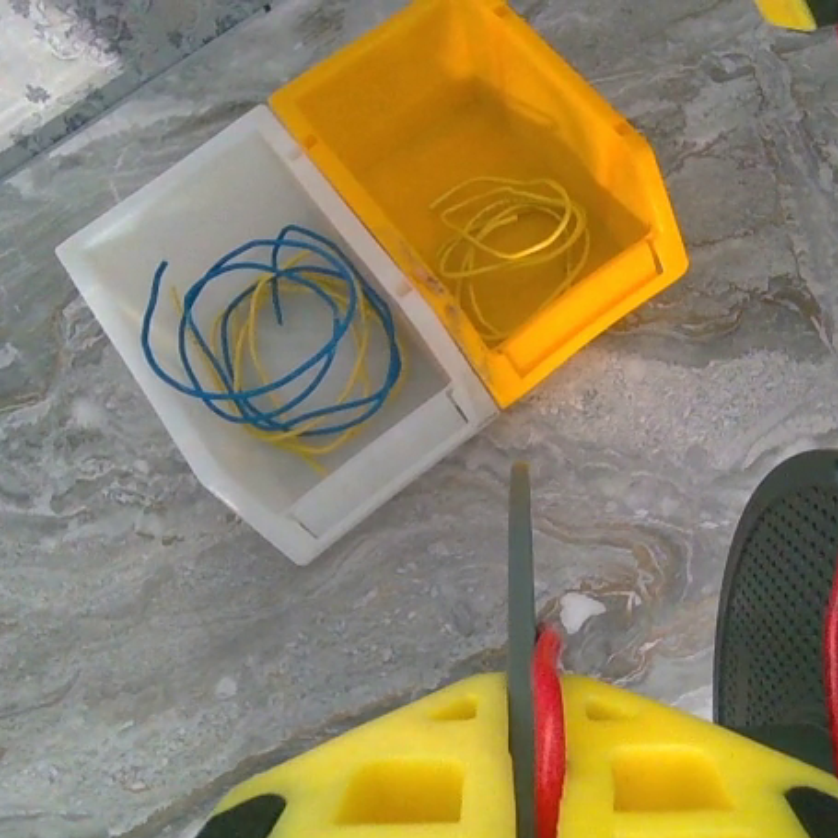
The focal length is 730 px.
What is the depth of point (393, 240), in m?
0.319
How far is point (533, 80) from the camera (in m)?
0.355
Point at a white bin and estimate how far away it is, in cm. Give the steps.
Location: (247, 183)
Opposite edges: (150, 182), (393, 495)
Size in pixels = sqrt((393 - 150)^2 + (495 - 182)^2) = 396 px
Actual size ≈ 18.7 cm
Depth = focal length * actual size / size in pixels = 730 * 18.7 / 396 = 34.5 cm
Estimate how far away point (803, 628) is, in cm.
16.5
